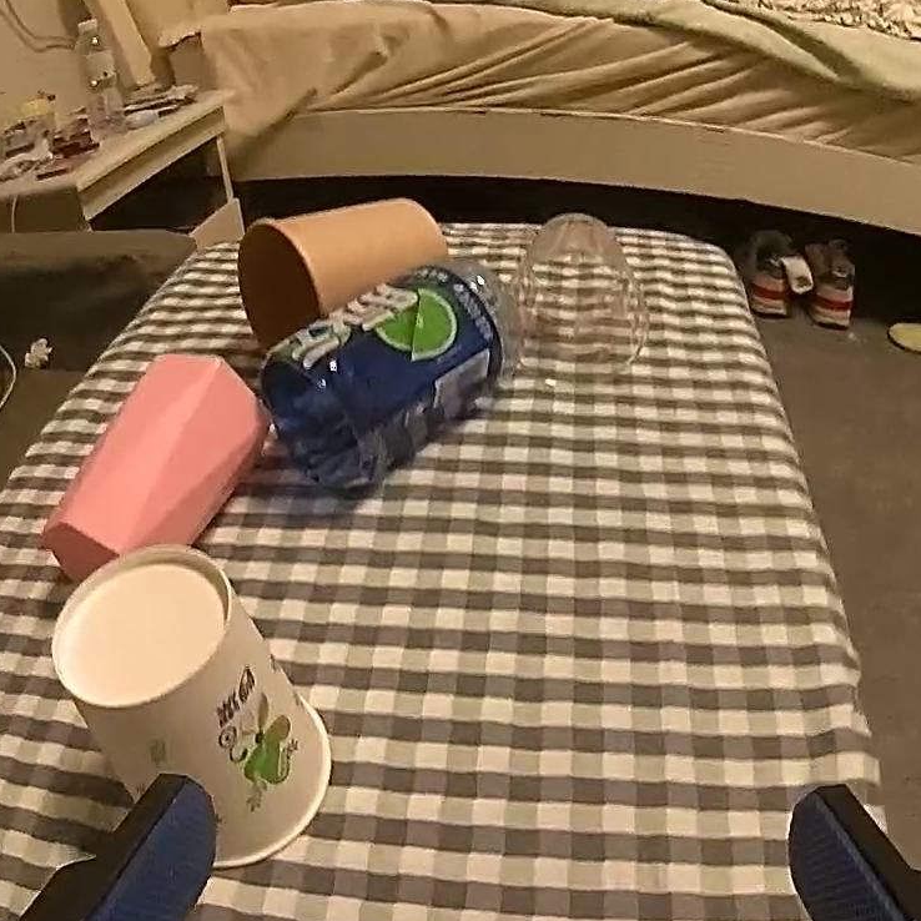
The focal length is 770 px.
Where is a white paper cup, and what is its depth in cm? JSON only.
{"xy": [176, 684], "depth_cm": 17.3}
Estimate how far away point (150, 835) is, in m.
0.088
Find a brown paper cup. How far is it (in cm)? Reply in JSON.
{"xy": [307, 256], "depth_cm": 33.0}
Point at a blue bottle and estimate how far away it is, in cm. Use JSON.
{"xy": [363, 386], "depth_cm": 29.5}
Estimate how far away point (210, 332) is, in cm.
42.7
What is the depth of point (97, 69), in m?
0.895
